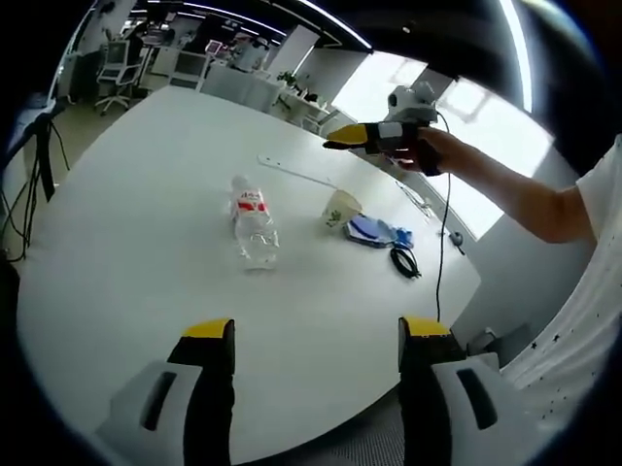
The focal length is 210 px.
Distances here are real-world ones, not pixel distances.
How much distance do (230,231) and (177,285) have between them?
0.127 m

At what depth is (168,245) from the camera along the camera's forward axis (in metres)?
0.217

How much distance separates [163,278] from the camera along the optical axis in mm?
186

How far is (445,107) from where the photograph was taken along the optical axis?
2157mm

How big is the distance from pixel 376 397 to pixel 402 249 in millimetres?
502

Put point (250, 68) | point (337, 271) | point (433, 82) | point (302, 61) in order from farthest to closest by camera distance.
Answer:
point (302, 61) > point (433, 82) > point (250, 68) > point (337, 271)

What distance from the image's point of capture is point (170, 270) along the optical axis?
199 mm

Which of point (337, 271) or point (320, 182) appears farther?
point (320, 182)

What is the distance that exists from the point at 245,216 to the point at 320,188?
1.164 ft

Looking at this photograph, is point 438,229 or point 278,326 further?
point 438,229

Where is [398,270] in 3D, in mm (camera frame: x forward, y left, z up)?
(523, -225, -107)

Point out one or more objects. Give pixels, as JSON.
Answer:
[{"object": "clear plastic bottle", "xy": [254, 227]}]

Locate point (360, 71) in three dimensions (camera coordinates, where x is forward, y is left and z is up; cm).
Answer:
(351.0, -98.0, 361.2)

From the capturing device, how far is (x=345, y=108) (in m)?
3.785

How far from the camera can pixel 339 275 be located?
0.373m

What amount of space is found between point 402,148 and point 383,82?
4.119m

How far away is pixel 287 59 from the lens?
158.71 inches

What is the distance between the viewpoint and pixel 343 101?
3840 mm
